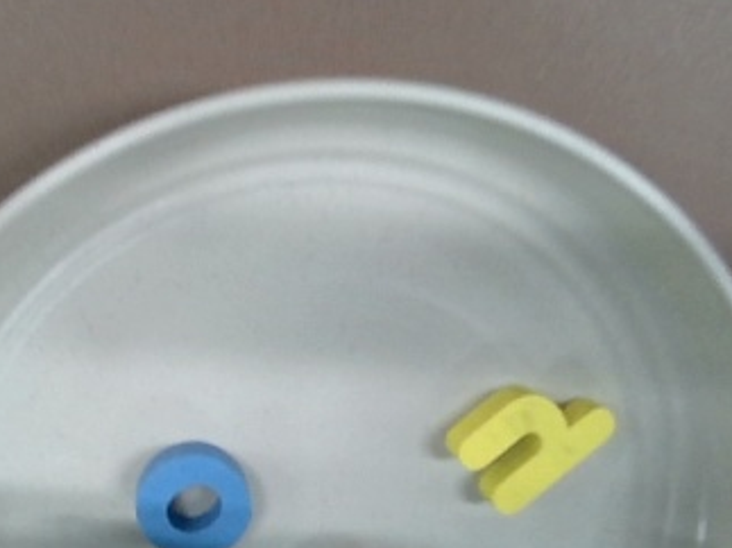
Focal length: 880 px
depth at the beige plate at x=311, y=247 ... 18.3 centimeters
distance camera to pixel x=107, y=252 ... 17.1 centimeters
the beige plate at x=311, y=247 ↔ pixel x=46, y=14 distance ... 7.0 centimeters
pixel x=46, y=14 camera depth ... 16.5 centimeters
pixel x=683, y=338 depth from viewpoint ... 19.5 centimeters
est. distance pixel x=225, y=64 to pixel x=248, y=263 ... 4.1 centimeters
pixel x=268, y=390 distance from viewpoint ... 18.8 centimeters
